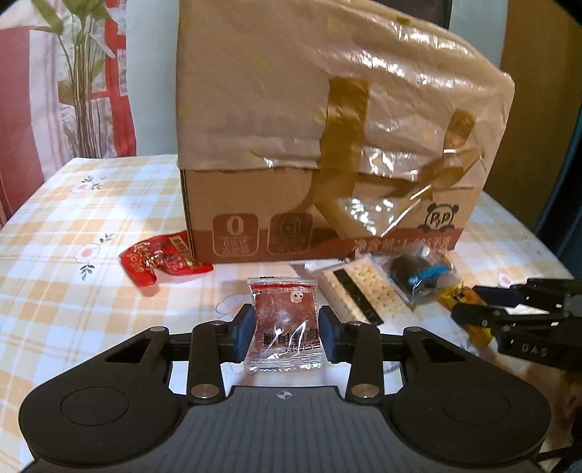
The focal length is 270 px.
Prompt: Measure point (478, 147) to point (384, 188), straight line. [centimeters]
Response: Around 11.2cm, point to point.

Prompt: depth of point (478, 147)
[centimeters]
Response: The depth is 19.2cm.

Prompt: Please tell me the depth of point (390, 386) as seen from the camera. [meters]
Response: Estimated at 0.155m.

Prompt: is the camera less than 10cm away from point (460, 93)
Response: no

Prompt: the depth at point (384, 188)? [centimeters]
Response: It's 19.7cm away.

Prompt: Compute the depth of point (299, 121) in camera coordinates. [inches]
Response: It's 6.4in away.

